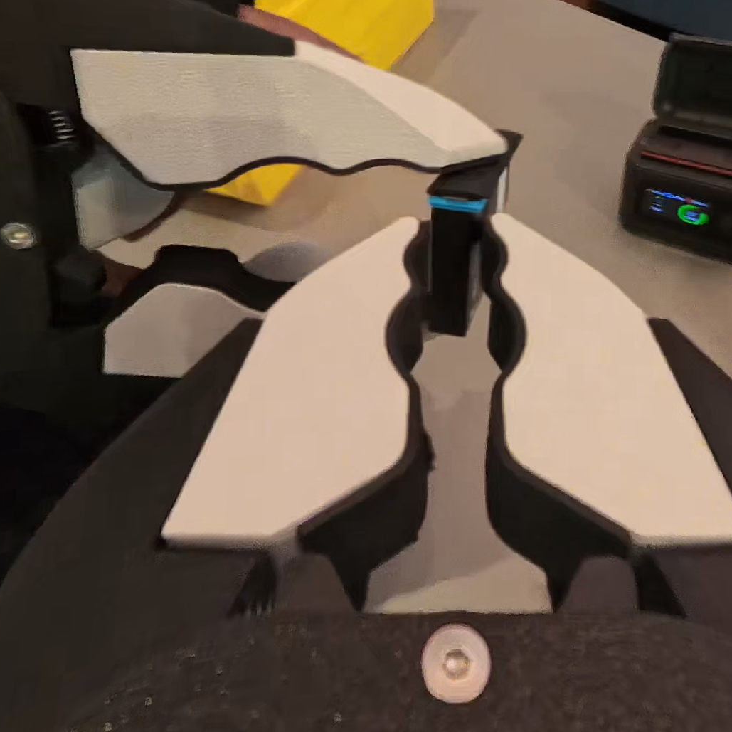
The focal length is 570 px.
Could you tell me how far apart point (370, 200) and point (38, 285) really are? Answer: 0.261 meters.
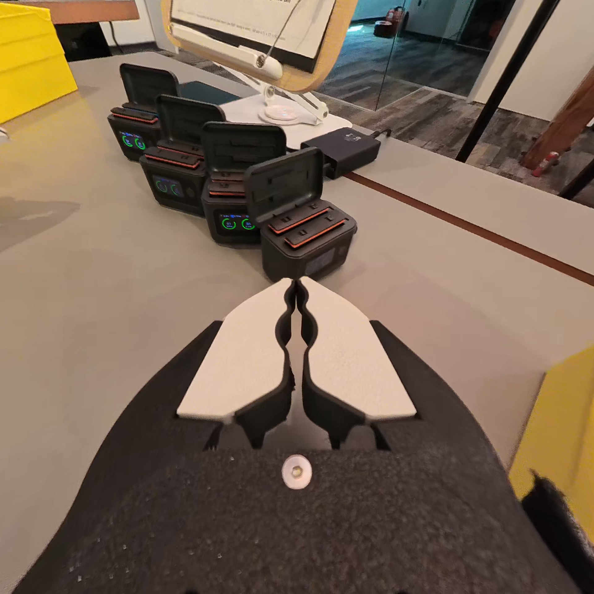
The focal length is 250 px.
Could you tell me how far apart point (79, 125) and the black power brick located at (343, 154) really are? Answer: 0.416 meters.
